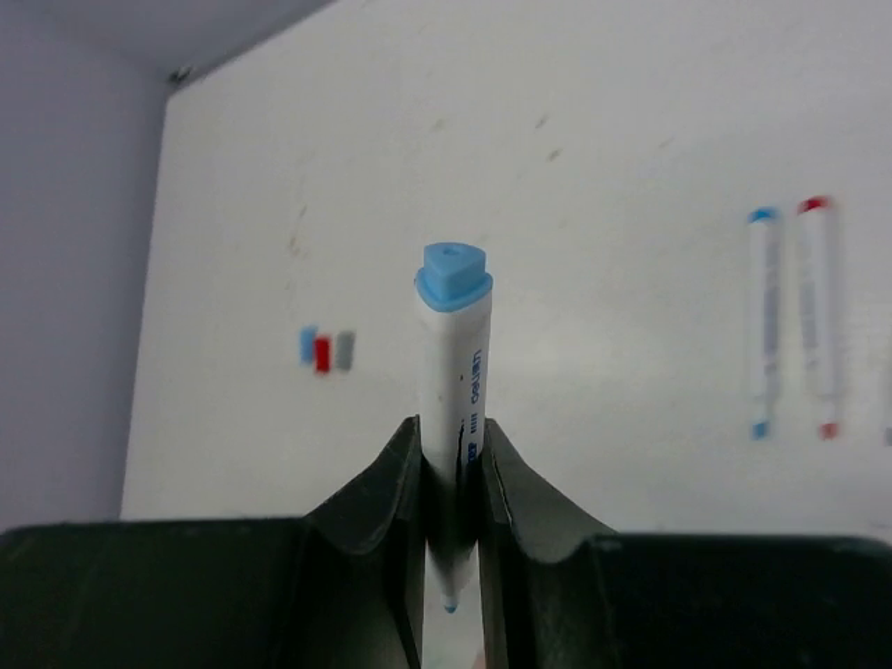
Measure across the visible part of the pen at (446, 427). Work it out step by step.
Physical size: about 1.3 cm
Edge pixels: (421, 427), (482, 427)
Apparent size = 482 - 421 = 61 px
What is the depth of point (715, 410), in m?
0.279
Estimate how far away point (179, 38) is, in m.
0.655
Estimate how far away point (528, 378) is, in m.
0.345
